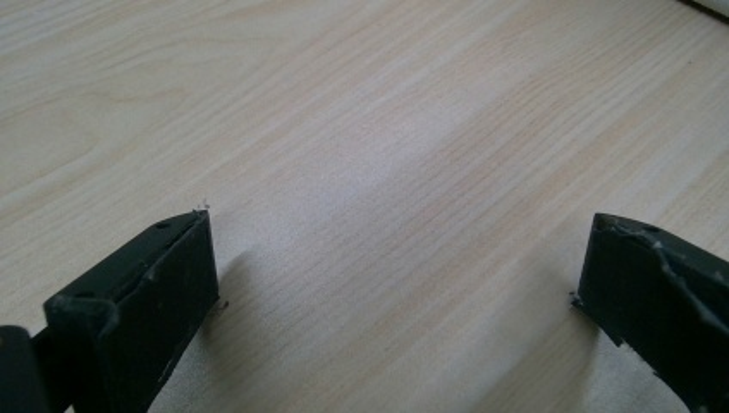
Need depth of point [360, 40] from the camera. (Unit: cm) Return JSON. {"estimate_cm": 13.7}
So how far away from us is point [207, 112] in this picture? (Unit: cm) Return JSON. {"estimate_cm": 12.3}
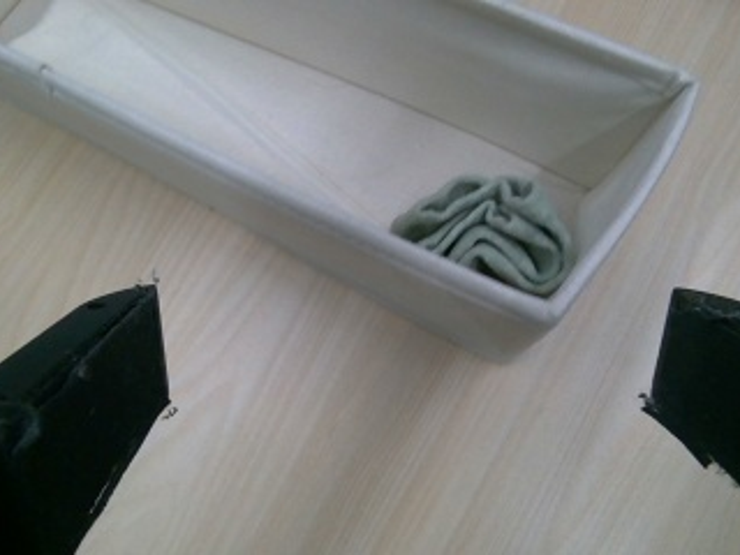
Need depth of point [415, 262] from the camera. (Unit: cm) Return JSON. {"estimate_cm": 16.2}
So how far away from us is point [419, 218] in this picture? (Unit: cm) Return JSON. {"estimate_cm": 18.9}
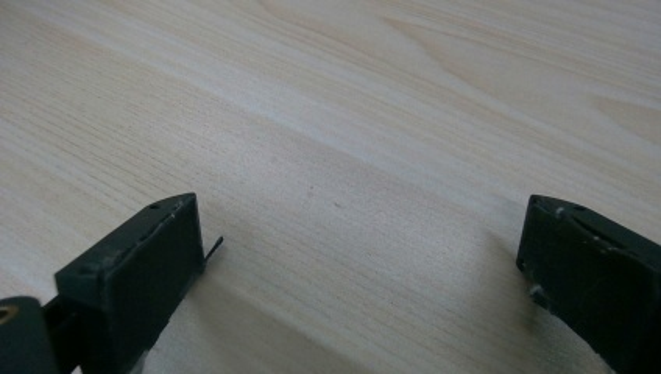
Need depth of point [88, 31] from the camera. (Unit: cm) Return JSON. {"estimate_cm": 14.6}
So how far away from us is point [279, 250] in this picture? (Unit: cm) Return JSON. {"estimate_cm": 10.3}
